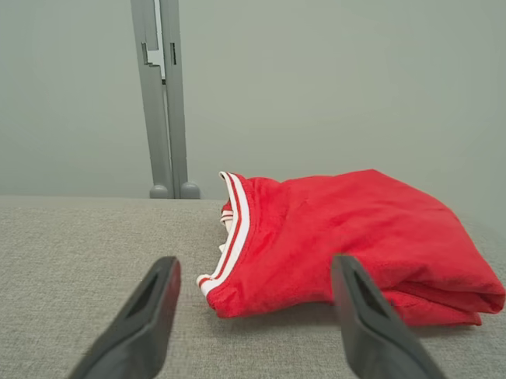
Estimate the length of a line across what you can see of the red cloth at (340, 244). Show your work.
Actual span: about 17.6 cm
Edges: (227, 240), (476, 251)
Span in the image = sqrt((476 - 227)^2 + (251 - 240)^2) = 249 px
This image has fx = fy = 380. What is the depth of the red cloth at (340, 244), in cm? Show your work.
Distance from the camera = focal length * actual span / span in the image = 380 * 17.6 / 249 = 26.9 cm
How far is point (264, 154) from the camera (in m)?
0.741
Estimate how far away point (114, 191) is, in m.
0.775
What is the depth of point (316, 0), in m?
0.608
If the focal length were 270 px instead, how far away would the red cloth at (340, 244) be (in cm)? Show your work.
Distance from the camera = focal length * actual span / span in the image = 270 * 17.6 / 249 = 19.1 cm
